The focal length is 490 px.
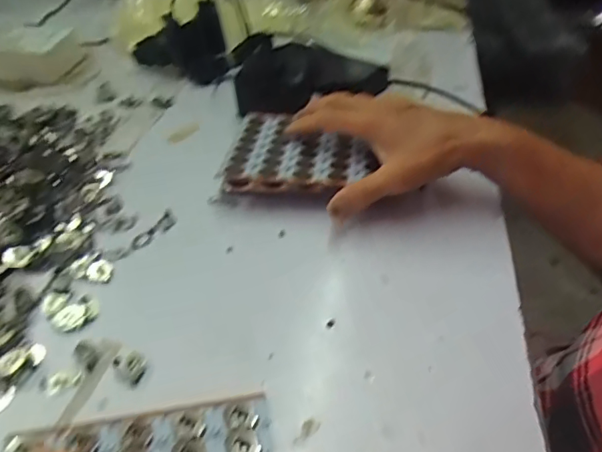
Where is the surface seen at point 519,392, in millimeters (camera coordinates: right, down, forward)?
(132, 101, 300)

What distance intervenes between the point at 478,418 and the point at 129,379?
0.216 m

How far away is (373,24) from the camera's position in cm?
68.8

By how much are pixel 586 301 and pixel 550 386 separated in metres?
1.127

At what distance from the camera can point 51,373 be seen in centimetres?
31.9

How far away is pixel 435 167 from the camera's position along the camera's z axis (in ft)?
1.268

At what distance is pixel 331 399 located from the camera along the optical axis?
303 mm

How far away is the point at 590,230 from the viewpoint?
387 millimetres

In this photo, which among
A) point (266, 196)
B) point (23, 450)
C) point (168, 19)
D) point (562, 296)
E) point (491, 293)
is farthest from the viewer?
point (562, 296)

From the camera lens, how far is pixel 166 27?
61.1 centimetres

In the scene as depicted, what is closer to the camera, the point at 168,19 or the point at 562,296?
the point at 168,19

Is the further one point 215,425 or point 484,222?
point 484,222

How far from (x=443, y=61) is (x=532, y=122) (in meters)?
0.752

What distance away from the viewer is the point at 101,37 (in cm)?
68.6

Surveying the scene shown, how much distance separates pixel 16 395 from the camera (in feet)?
1.010

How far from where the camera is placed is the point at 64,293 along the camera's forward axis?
1.203 ft

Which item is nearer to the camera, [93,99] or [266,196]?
[266,196]

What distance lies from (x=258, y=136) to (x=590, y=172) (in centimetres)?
28.3

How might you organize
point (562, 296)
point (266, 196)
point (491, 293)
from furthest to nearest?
point (562, 296) → point (266, 196) → point (491, 293)

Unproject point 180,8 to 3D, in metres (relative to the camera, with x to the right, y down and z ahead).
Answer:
(-0.143, -0.257, 0.586)

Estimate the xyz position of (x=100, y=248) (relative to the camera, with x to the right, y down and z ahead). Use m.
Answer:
(-0.165, 0.018, 0.407)

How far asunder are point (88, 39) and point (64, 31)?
0.213 feet

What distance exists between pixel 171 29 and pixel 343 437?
0.525 metres
